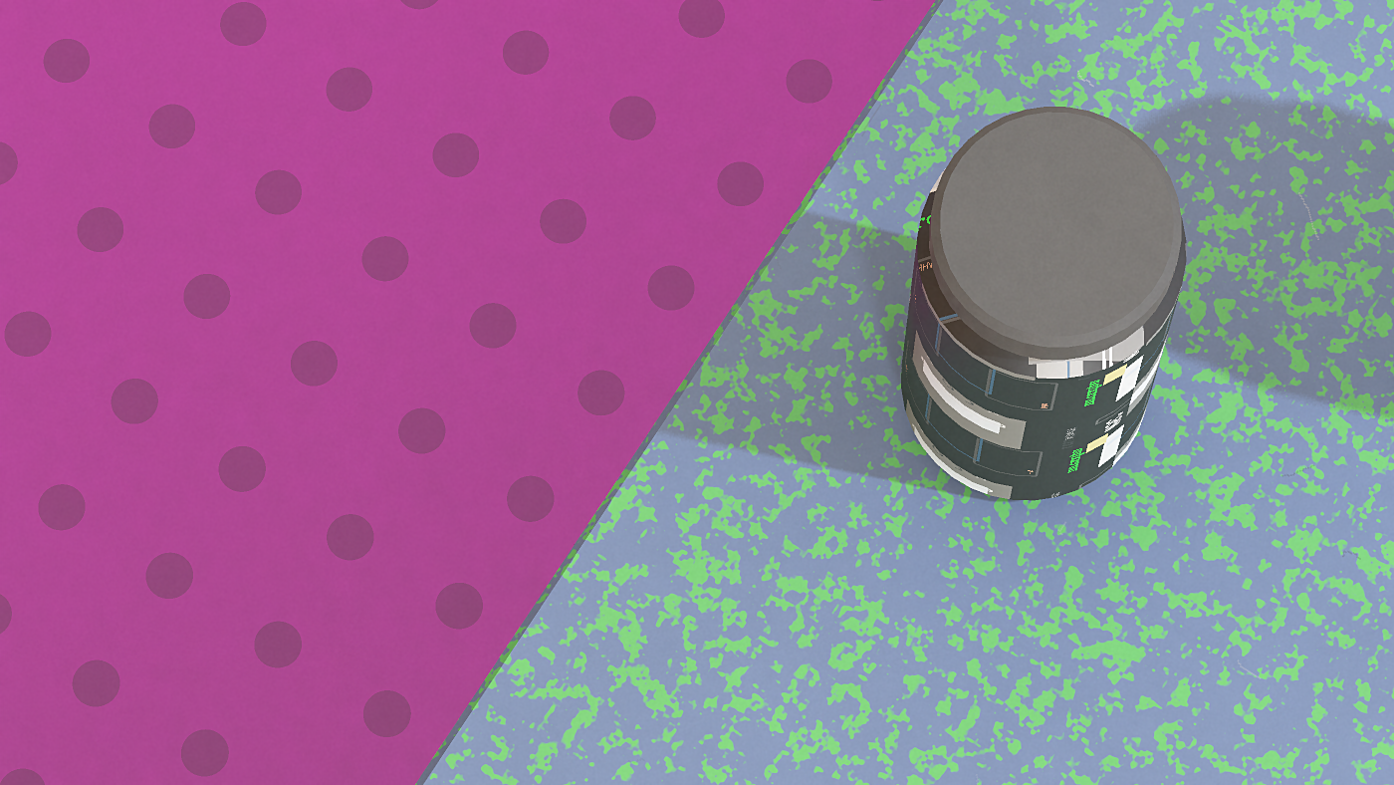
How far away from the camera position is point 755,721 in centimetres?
139.9

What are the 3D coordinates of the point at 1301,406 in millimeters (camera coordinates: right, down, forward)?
(150, 4, 1419)

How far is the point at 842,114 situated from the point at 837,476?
2.186 ft

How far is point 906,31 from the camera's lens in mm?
2077

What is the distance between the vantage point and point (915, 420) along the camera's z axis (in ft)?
4.59

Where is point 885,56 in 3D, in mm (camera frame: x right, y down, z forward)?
(69, -122, 2075)

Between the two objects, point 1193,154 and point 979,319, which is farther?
point 1193,154

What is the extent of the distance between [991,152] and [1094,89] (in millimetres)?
159

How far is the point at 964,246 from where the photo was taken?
1281 mm

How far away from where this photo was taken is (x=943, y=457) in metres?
1.40

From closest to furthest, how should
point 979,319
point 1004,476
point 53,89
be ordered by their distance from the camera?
point 979,319
point 1004,476
point 53,89

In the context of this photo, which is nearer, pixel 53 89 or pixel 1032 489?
pixel 1032 489

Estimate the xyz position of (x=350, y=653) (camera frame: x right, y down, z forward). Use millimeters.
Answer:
(-122, 92, 2019)

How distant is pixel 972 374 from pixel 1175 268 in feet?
0.17

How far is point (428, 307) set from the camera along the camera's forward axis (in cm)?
205.1

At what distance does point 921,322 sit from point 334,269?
2.473 ft

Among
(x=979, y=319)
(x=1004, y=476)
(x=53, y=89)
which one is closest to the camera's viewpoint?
(x=979, y=319)

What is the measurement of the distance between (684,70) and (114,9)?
0.21 meters

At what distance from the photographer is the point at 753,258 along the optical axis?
6.744 ft

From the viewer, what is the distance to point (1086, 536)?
141.0 cm

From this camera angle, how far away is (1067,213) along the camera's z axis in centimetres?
128.3

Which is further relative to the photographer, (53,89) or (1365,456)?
(53,89)

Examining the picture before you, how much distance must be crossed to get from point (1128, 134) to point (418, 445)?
779 mm
